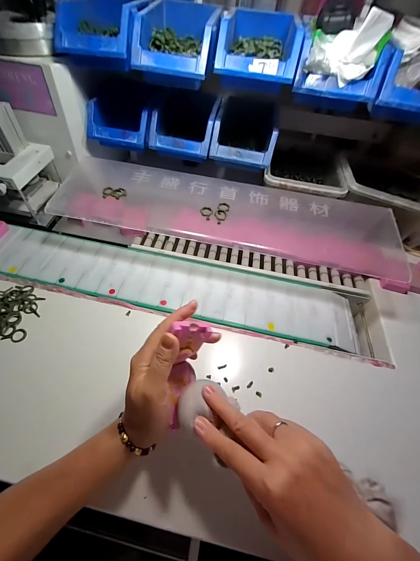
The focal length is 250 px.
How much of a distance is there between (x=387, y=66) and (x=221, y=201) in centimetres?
29.7

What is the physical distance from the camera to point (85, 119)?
489mm

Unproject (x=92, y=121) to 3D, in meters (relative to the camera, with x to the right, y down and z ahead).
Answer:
(-0.237, -0.317, 0.481)

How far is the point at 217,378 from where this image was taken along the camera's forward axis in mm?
374

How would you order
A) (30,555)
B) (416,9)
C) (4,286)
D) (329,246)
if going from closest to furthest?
1. (30,555)
2. (4,286)
3. (329,246)
4. (416,9)

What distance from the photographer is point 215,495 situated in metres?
0.28

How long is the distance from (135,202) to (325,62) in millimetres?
394

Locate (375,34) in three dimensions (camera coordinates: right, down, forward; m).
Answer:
(0.223, -0.334, 0.359)

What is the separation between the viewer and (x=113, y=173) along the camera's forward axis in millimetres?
550

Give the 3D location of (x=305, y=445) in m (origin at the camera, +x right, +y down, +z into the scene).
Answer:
(0.080, 0.141, 0.217)

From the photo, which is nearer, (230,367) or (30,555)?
(30,555)

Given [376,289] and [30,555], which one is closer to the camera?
[30,555]

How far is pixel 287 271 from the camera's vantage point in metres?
0.53

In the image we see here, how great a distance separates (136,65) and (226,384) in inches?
20.43

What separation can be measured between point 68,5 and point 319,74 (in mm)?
415

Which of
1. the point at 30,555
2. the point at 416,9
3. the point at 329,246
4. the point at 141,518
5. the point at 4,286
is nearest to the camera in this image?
the point at 30,555

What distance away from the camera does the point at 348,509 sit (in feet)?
0.64

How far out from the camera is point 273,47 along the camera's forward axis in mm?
436

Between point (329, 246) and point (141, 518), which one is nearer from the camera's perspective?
point (141, 518)

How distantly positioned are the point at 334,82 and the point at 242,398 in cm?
48.9

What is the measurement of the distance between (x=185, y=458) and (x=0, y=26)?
70.8cm

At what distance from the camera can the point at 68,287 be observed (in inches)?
16.74

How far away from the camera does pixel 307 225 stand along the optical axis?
48.0 cm
